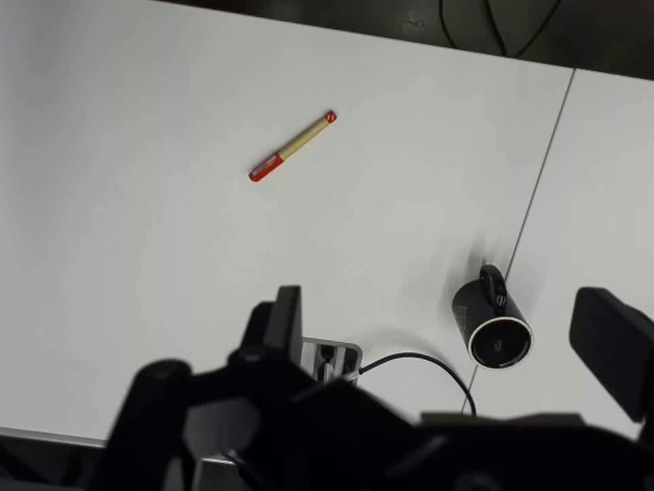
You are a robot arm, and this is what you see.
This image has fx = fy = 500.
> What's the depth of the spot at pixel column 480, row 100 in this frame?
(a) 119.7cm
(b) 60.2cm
(b)
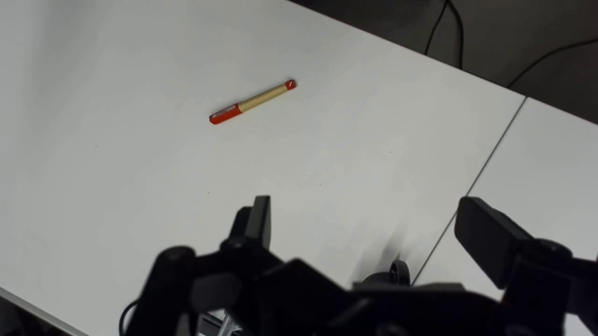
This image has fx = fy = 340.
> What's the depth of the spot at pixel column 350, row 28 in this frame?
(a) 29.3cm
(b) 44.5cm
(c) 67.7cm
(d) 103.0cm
(b)
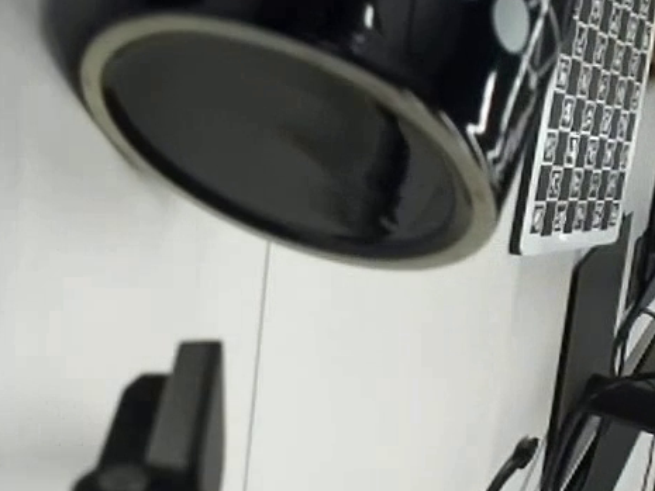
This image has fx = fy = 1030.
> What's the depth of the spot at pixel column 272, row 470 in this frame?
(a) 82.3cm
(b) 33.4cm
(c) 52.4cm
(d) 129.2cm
(b)
